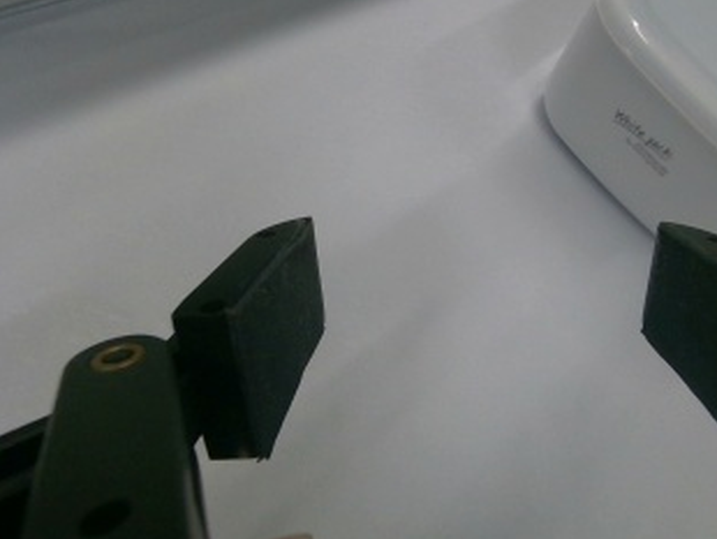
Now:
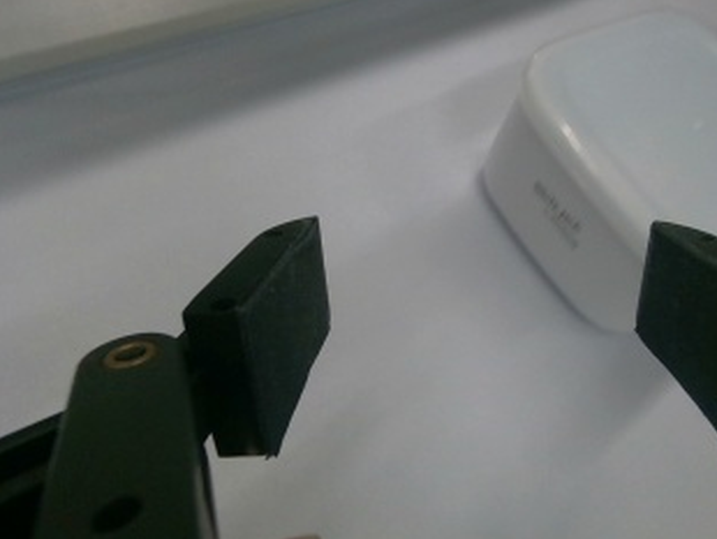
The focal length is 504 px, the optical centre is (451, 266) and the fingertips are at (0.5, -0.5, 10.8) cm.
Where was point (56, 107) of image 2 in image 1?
[30, 47]
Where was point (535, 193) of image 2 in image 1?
[615, 121]
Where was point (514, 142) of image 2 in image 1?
[582, 65]
